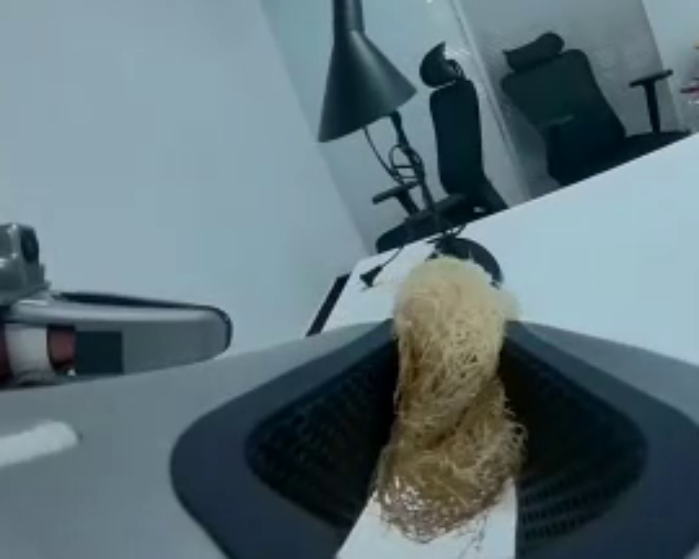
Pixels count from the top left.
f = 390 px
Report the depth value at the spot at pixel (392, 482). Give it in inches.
4.3 inches

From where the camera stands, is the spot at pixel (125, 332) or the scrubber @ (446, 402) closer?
the scrubber @ (446, 402)

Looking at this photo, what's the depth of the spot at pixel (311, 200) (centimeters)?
240.4 centimeters

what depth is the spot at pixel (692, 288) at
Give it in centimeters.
30.1 centimeters

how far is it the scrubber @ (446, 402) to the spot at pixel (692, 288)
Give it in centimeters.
36.0 centimeters

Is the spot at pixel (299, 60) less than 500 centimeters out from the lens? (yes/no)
yes

